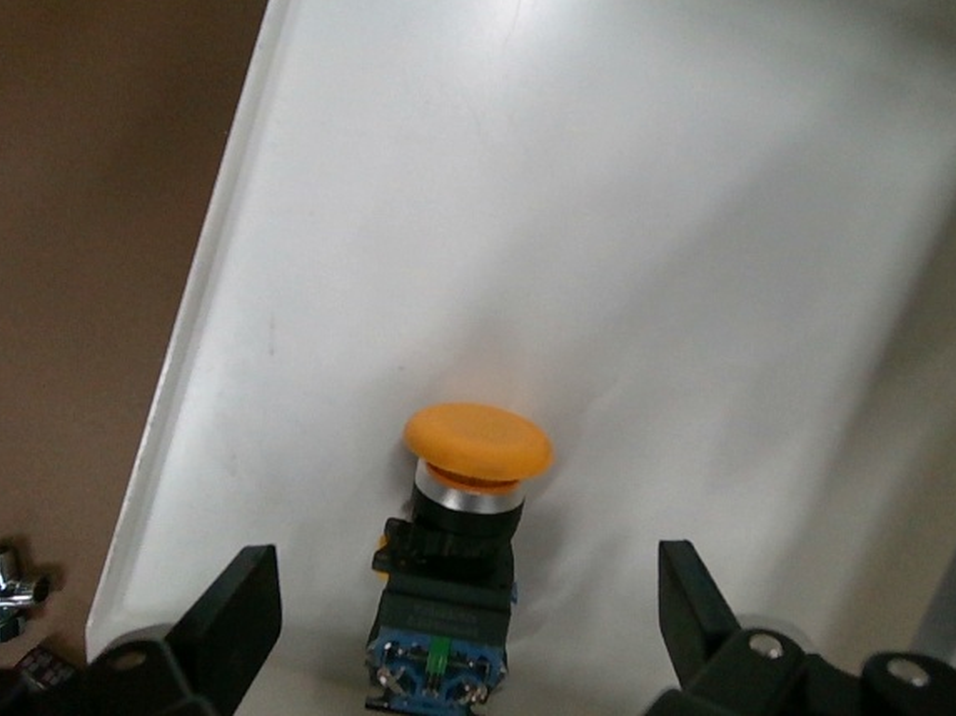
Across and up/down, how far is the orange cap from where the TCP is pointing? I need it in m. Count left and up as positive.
[0.00, 0.03]

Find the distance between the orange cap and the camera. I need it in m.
0.16

